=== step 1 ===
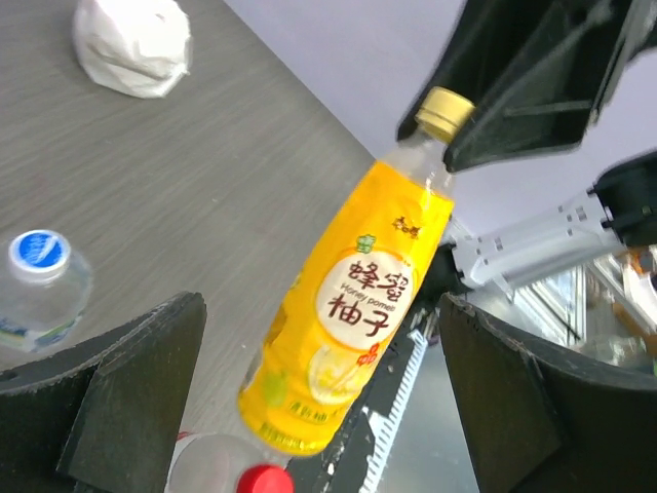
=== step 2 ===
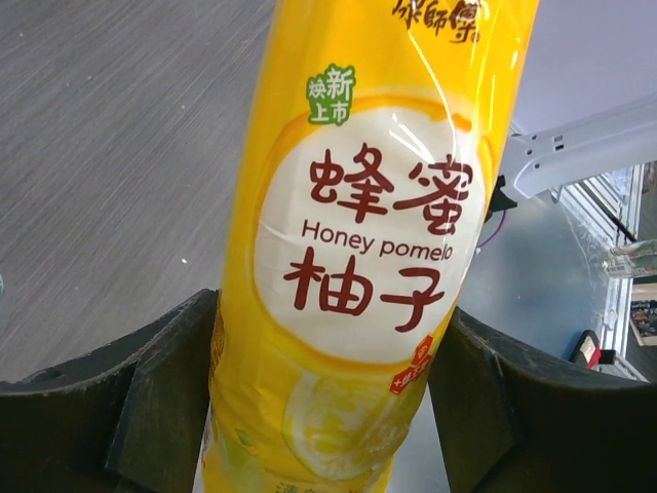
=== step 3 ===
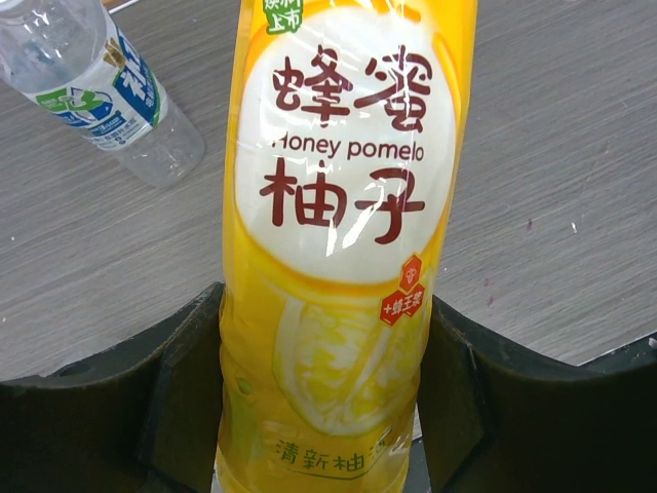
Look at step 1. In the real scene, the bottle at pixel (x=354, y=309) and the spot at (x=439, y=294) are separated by 44.4 cm, point to point.
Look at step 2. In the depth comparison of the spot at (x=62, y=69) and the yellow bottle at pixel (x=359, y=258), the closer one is the yellow bottle at pixel (x=359, y=258).
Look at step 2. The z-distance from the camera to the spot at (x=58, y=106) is 38.1 cm.
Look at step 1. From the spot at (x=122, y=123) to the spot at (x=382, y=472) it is 59.4 cm.
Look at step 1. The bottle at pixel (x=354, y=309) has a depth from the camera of 21.0 cm.
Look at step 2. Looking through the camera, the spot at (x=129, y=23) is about 43.4 cm away.
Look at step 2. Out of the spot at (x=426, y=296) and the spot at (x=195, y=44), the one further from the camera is the spot at (x=195, y=44).
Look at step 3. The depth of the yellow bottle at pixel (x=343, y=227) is 8.4 cm.
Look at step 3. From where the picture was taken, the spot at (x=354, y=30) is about 7.7 cm away.
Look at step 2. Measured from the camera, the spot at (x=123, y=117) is 40.9 cm away.
